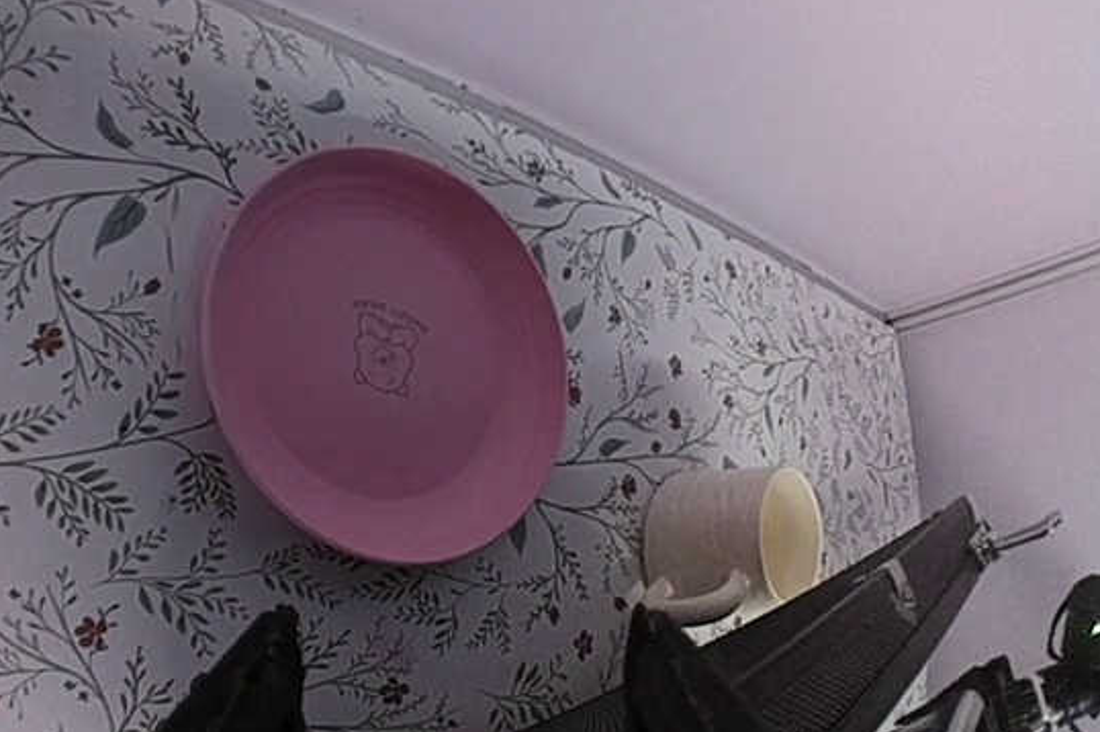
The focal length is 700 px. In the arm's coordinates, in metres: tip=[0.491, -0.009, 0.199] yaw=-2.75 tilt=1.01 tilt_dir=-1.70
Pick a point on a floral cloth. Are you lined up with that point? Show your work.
Floral cloth: pixel (48, 542)
Where the gripper would land, going straight down: (153, 576)
Error right in the picture ≈ -0.043 m
Error up in the picture ≈ 0.009 m
Picture right, in the arm's axes = (cos(yaw), sin(yaw)) = (cos(-2.75), sin(-2.75)) = (-0.924, -0.382)
Picture up, in the arm's axes = (-sin(yaw), cos(yaw)) = (0.382, -0.924)
Move = error right × picture right + error up × picture up = -0.043 × (-0.924, -0.382) + 0.009 × (0.382, -0.924) = (0.043, 0.008) m
Goal = tip + move = (0.491, -0.009) + (0.043, 0.008) = (0.534, -0.001) m
Length of the move = √(0.043² + 0.008²) = 0.044 m
Lined up (within 0.02 m)? 0.044 ≥ 0.02, so no
